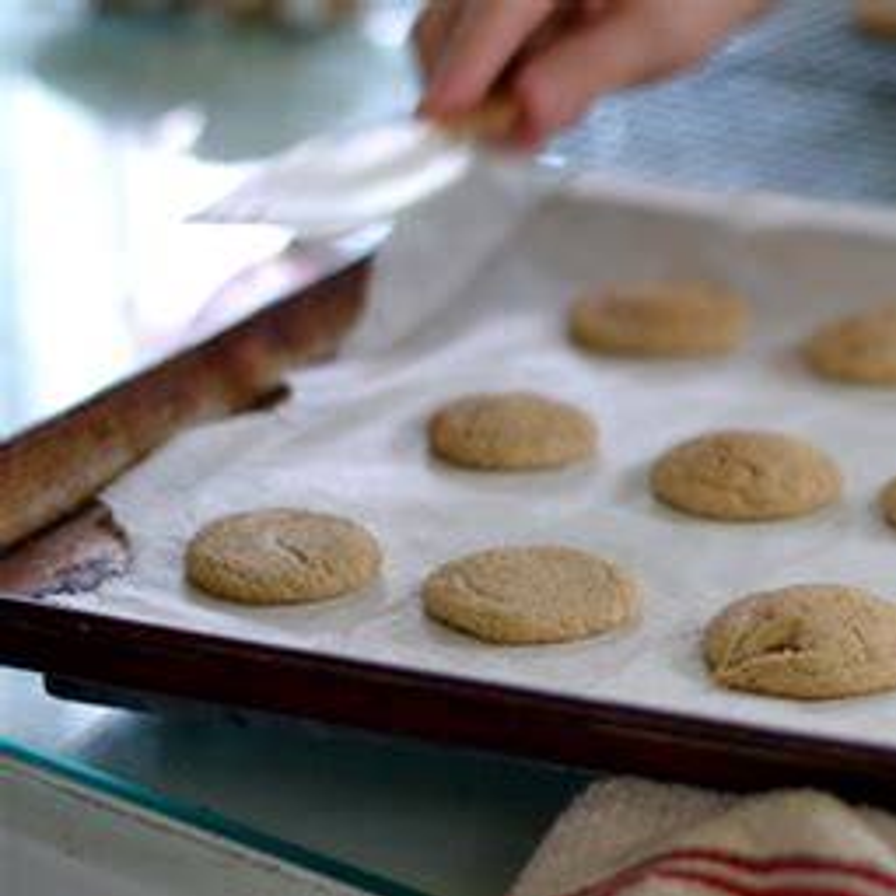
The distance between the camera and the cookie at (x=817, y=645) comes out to 100.1 cm.
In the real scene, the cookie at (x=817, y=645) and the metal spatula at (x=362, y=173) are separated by 26.2 cm, point to point.
